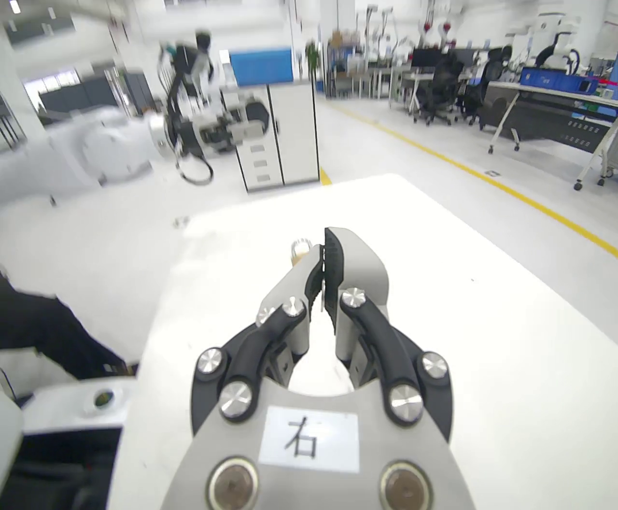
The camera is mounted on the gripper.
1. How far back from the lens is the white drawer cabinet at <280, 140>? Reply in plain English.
From the viewpoint of this photo, the white drawer cabinet at <280, 140> is 187 cm away.
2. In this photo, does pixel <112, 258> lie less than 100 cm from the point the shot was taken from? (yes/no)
No.
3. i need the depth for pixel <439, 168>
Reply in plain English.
The scene depth at pixel <439, 168> is 230 cm.
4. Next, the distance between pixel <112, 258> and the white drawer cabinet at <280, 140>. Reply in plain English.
A straight line from pixel <112, 258> to the white drawer cabinet at <280, 140> would be 158 cm long.
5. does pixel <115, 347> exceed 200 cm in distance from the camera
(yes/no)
No.
